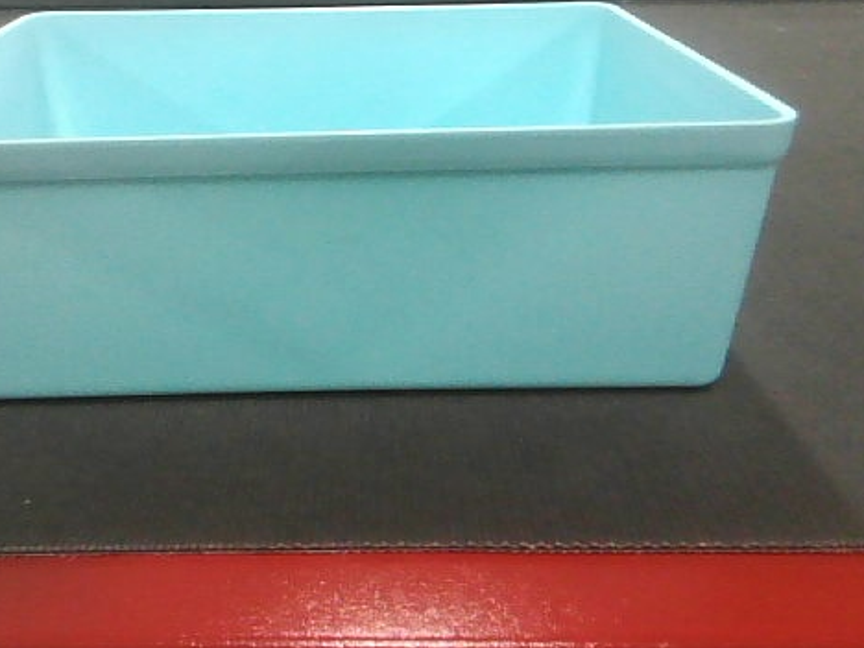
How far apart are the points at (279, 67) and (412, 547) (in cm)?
31.8
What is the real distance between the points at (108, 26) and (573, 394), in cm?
32.9
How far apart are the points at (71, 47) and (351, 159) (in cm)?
28.3
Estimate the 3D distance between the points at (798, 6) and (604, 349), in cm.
87.2
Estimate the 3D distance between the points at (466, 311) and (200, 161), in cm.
10.3
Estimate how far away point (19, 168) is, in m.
0.287
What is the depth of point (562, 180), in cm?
29.0
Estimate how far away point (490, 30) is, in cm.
50.1
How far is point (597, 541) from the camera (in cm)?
25.8
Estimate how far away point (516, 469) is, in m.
0.290
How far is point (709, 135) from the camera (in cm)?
28.1
